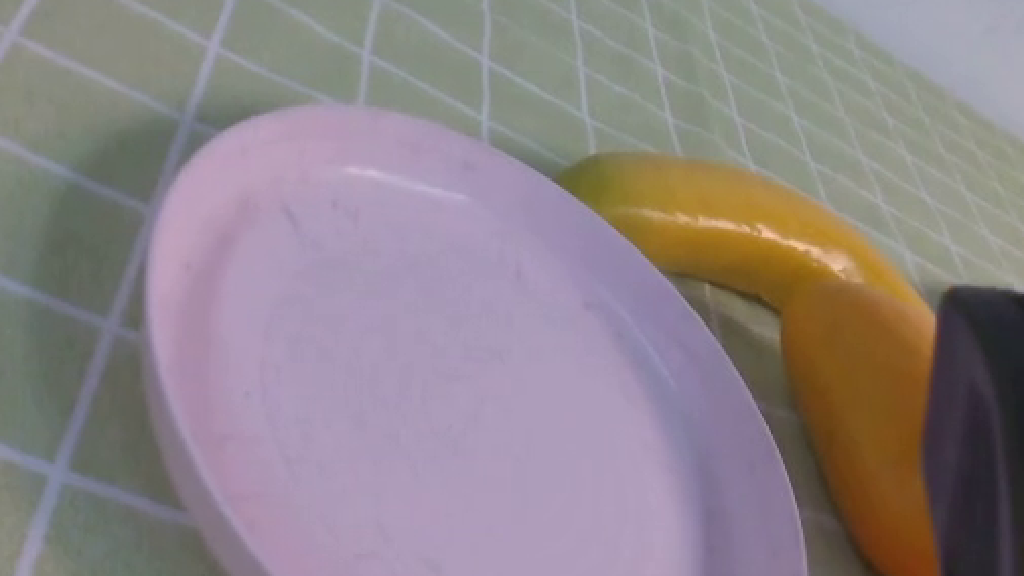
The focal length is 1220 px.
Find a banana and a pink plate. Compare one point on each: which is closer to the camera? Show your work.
Banana: at (726, 226), depth ~ 43.0 cm
Pink plate: at (424, 382), depth ~ 31.4 cm
Depths: 31.4 < 43.0
Closer to the camera: pink plate
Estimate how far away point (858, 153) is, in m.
0.665
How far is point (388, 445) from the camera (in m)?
0.291
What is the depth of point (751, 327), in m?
0.449
